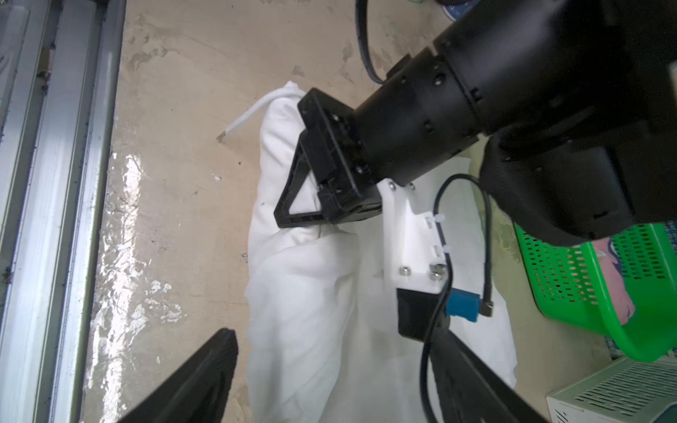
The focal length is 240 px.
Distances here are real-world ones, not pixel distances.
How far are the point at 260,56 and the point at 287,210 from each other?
0.208 m

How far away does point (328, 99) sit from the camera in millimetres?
138

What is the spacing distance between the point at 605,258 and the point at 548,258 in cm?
6.1

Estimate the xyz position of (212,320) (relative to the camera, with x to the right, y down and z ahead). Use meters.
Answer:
(-0.106, 0.089, 0.204)

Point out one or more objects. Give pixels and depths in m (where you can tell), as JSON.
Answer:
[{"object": "white shorts", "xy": [311, 293]}, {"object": "worktop", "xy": [176, 110], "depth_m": 0.236}]

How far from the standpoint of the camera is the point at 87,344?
0.171m

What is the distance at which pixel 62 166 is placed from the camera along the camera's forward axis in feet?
0.621

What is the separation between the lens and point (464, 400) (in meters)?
0.078

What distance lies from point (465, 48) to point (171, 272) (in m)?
0.249

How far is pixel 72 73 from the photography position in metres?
0.208

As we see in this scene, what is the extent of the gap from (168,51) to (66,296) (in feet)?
0.741

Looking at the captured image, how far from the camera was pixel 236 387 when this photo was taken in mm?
199

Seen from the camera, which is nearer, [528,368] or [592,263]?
[592,263]

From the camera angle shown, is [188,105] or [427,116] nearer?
[427,116]

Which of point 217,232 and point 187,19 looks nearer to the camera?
point 217,232

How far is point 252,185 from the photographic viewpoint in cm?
24.7

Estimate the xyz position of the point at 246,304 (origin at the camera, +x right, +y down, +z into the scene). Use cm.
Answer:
(-8.1, 8.1, 21.8)

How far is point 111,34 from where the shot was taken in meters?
0.228
